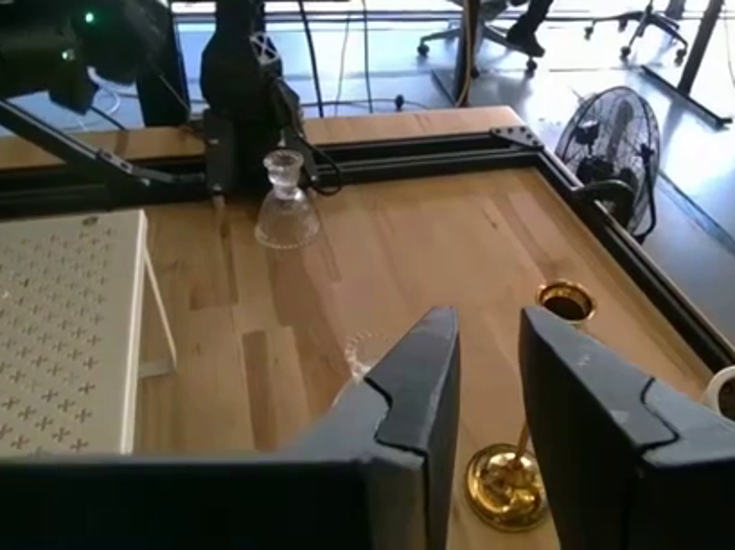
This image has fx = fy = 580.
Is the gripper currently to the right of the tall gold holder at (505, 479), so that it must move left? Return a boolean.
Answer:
False
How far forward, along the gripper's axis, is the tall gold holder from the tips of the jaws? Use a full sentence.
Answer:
Along the gripper's pointing direction, the tall gold holder lies ahead of the fingertips by 23.9 cm.
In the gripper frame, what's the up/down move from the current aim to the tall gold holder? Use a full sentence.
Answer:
In the eye-in-hand camera, the up/down gap between the gripper's aim and the tall gold holder is 26.7 cm down.
